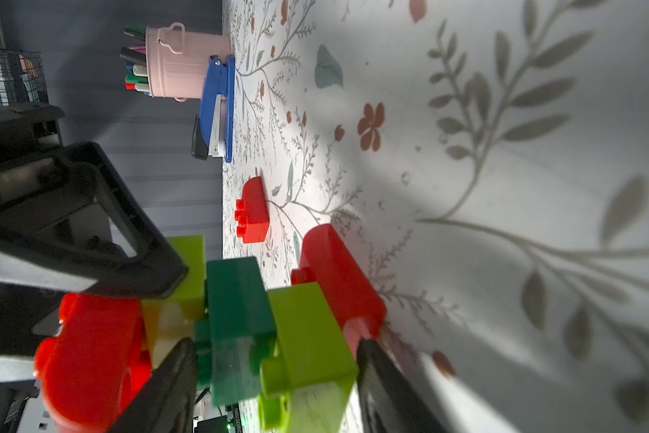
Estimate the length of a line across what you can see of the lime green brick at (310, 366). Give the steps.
Physical size ~ 2.6 cm
Edge pixels: (261, 364), (357, 369)
Size in pixels = sqrt((357 - 261)**2 + (369 - 364)**2) = 96 px
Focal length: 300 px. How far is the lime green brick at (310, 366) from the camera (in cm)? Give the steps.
Distance = focal length * physical size / size in pixels = 300 * 2.6 / 96 = 8.1 cm
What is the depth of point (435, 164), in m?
0.074
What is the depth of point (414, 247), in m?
0.082
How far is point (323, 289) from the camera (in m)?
0.106
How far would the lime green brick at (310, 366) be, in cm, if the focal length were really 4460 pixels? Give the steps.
Distance = focal length * physical size / size in pixels = 4460 * 2.6 / 96 = 120.8 cm
